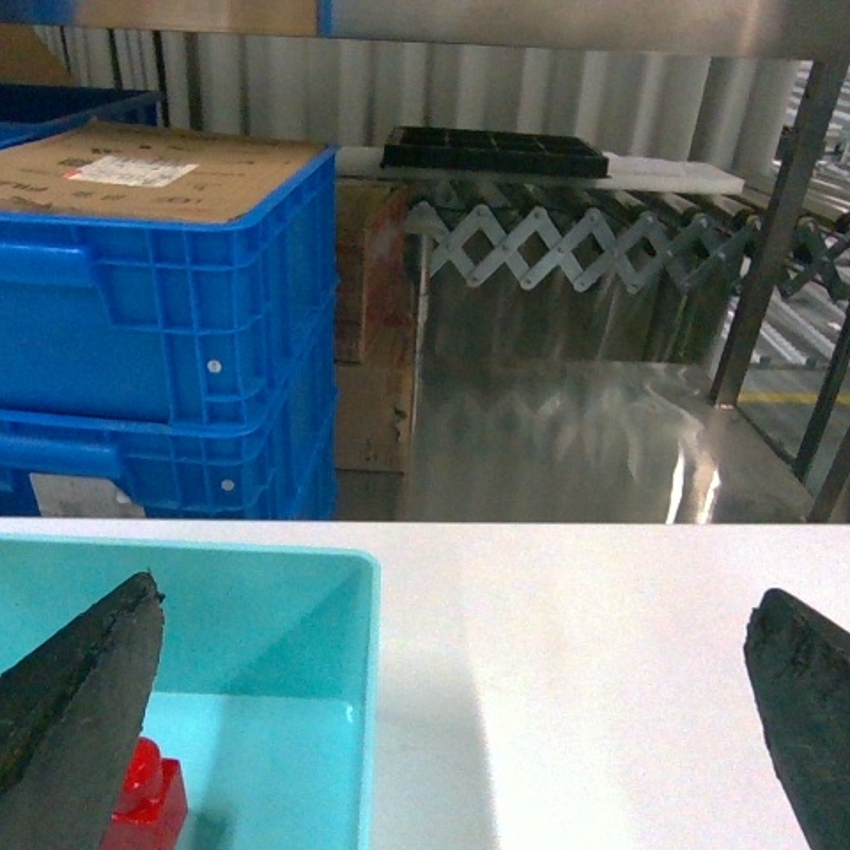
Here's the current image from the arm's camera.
How far is the red block near (162,799) from the tool's pointing line, up or down, in the wrist camera image in mm? down by 209
Would you say the red block near (162,799) is left or right of the gripper? left
Which way to the blue box near (365,594) from the tool tip, left or right? left
tcp to the blue box near (365,594) along the approach axis, how far
I need it in mm. Digits only. 183
How far does the hand need to go straight ahead to be even with the red block near (162,799) in mm? Digits only. 104
